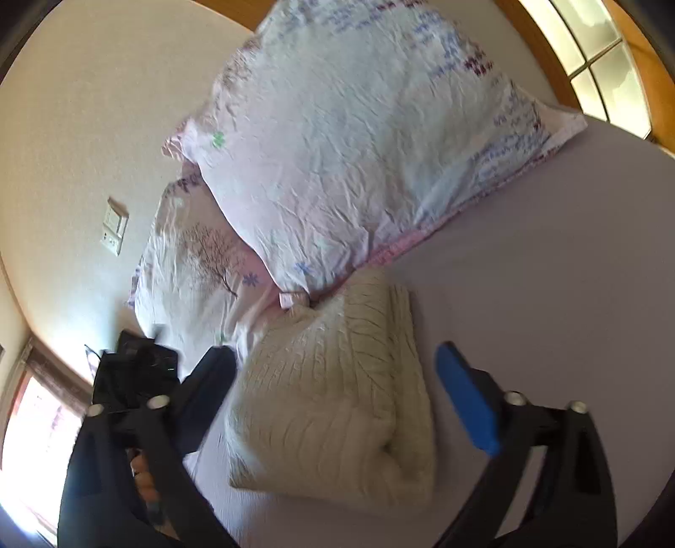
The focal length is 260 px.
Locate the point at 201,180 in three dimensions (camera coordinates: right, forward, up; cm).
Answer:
(-24.0, 39.4, 17.6)

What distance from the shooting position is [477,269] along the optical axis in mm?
228

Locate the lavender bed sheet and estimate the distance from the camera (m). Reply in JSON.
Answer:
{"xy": [549, 295], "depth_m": 0.157}

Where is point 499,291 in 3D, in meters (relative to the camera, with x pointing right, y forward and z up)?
(0.143, 0.198, -0.011)

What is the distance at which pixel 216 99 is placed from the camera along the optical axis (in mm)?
252

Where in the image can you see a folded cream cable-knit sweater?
[338,392]

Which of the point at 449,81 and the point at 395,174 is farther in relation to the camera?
the point at 395,174

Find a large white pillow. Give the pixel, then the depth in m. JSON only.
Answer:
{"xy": [359, 139], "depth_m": 0.225}

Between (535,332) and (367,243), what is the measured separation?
208 millimetres

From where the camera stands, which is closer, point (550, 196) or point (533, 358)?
point (533, 358)

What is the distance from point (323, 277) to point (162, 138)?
0.453m

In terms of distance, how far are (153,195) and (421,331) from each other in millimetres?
611

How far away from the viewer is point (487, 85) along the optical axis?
15.8cm

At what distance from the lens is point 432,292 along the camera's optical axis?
25.8cm

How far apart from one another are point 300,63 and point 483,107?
0.593 feet

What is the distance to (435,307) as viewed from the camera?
0.803 feet

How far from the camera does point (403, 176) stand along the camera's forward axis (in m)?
0.241

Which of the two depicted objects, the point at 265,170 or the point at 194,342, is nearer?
the point at 265,170

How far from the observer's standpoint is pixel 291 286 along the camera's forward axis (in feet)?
1.252

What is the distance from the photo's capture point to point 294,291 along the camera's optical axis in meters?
0.392
